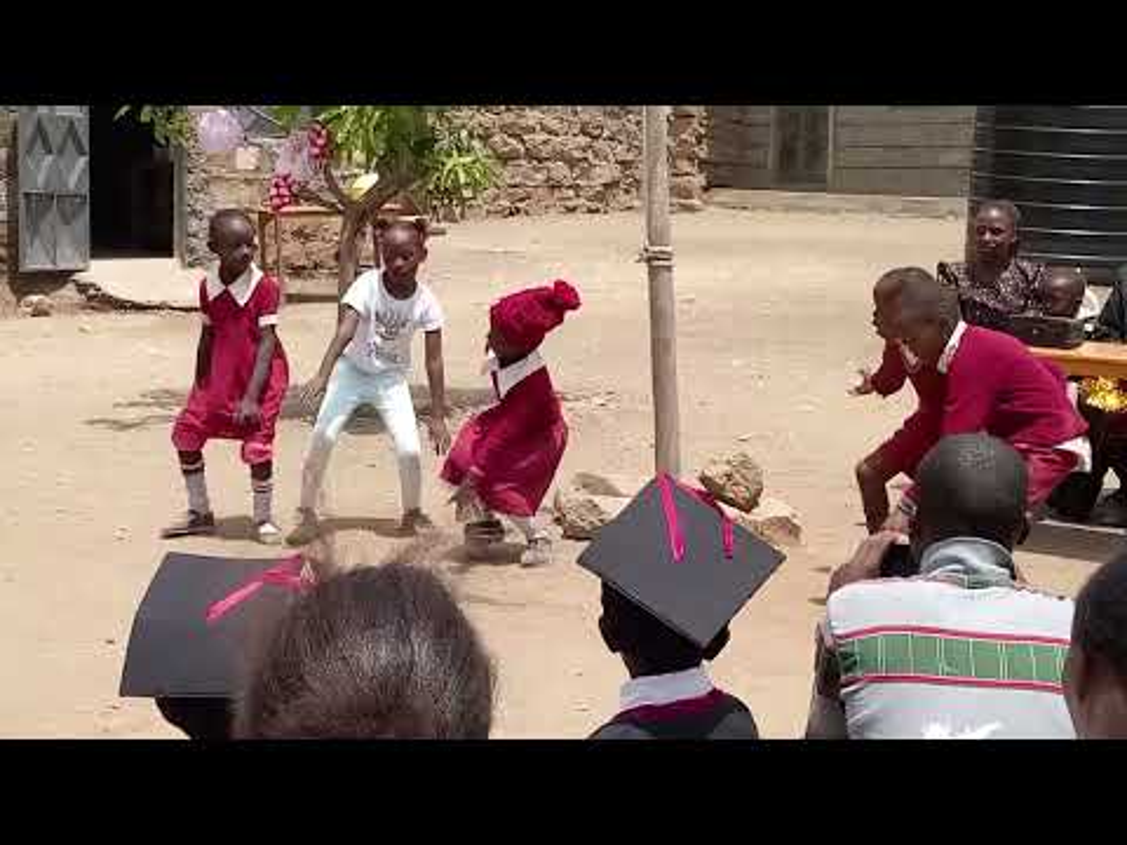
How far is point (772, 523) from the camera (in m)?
7.270
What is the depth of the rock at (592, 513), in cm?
732.8
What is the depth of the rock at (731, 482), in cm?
737.5
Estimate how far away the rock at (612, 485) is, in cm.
777.0
